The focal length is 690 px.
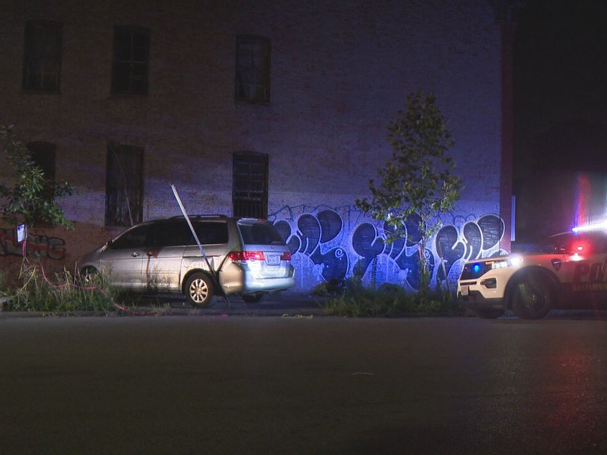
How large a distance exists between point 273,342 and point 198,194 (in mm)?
10000

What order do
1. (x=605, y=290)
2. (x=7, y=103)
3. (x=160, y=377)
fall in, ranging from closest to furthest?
(x=160, y=377), (x=605, y=290), (x=7, y=103)

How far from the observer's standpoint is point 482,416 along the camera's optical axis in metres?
5.47

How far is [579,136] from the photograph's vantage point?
52.1 m

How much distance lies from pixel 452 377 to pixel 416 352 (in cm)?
169

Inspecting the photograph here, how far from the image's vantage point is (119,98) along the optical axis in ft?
61.4

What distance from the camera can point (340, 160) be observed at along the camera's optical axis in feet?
64.5

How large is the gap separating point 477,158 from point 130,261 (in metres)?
10.9

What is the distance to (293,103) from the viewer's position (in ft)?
63.9

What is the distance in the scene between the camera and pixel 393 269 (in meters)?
19.8

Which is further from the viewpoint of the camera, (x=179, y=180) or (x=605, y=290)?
(x=179, y=180)

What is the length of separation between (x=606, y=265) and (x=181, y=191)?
1105 centimetres

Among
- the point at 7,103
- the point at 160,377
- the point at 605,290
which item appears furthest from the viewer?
the point at 7,103

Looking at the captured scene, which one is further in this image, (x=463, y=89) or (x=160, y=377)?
(x=463, y=89)

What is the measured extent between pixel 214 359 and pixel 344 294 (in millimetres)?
7968

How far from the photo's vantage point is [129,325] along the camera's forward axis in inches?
452

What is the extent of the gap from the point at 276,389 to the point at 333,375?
2.98 ft

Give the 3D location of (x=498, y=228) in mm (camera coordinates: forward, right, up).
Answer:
(20622, 5889, -41)

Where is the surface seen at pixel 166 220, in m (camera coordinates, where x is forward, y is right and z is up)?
(15.31, -3.02, 0.15)

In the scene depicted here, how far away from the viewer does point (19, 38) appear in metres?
18.6

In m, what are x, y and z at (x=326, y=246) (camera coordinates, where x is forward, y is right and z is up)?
(19.25, 0.65, -0.53)

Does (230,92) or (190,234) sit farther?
(230,92)

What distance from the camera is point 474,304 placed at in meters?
13.5
